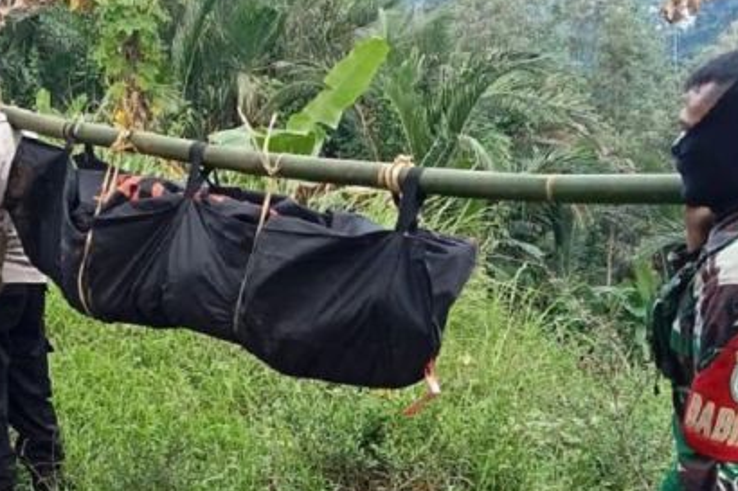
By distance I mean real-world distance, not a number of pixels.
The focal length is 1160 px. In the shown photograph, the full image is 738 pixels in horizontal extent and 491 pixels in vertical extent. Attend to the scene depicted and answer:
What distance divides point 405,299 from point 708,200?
0.74 metres

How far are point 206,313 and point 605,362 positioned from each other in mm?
3211

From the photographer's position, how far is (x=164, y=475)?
378cm

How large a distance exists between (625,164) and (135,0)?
6940 mm

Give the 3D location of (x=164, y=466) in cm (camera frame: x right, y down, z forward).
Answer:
(-68, 74, 386)

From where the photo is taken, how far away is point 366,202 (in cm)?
715

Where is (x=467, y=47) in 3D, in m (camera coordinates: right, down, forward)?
(1.15, -2.35, 13.89)

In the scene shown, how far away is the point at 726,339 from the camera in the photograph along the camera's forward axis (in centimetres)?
182

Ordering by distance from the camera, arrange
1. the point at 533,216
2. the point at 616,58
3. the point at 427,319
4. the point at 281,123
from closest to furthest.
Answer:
the point at 427,319 → the point at 281,123 → the point at 533,216 → the point at 616,58

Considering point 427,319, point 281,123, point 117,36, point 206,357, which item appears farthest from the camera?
point 281,123

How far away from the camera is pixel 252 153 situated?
2.81 meters

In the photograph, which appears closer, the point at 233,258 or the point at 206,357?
the point at 233,258

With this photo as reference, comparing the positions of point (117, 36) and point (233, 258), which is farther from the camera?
point (117, 36)

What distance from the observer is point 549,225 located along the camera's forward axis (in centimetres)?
1195

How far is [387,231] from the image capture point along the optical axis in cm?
256

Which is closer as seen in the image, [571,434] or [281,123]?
[571,434]

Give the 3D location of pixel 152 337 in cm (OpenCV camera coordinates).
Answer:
(-106, 45, 560)

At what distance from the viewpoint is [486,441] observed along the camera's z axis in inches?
169

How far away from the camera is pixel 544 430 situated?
439 centimetres

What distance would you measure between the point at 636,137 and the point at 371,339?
15.6 meters

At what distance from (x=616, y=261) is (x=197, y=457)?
1002 centimetres

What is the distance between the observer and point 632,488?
4.05 meters

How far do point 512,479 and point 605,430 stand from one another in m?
0.43
